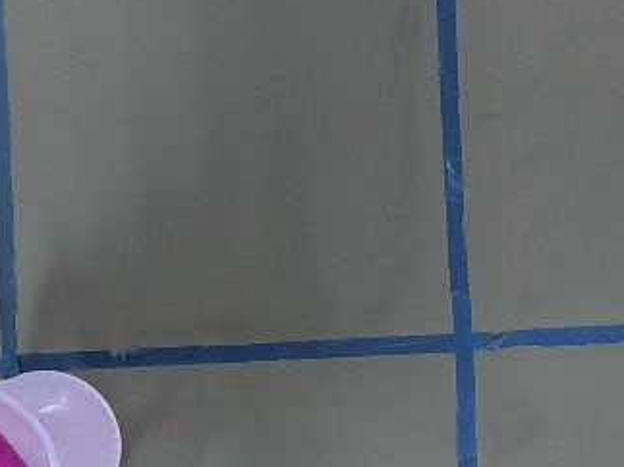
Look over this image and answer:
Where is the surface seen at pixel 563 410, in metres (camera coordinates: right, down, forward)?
(0.135, 0.095, 0.470)

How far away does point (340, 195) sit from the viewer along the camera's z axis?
19.22 inches

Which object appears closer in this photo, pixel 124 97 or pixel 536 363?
pixel 536 363

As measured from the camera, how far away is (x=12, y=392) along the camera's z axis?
43.5 cm

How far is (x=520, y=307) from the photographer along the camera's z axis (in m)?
0.475

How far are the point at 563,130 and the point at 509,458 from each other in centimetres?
17.9

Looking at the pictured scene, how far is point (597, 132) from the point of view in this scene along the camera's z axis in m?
0.476

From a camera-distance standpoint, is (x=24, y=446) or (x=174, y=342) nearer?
(x=24, y=446)

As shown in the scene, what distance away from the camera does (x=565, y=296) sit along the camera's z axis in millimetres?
473

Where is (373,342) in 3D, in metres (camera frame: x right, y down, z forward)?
(0.033, 0.059, 0.482)

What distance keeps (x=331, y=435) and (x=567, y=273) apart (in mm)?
155

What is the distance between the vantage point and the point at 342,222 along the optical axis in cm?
48.7

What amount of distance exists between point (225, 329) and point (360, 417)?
88 mm

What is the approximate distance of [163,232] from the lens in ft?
1.631

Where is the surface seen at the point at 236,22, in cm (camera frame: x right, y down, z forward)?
(-4.0, -11.4, 49.9)

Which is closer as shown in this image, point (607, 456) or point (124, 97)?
point (607, 456)

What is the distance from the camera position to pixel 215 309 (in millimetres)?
492

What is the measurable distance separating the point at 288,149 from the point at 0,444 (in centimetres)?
20.8

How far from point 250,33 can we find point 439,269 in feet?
0.535

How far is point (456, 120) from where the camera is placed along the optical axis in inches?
19.06

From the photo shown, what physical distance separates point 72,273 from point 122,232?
0.035 meters
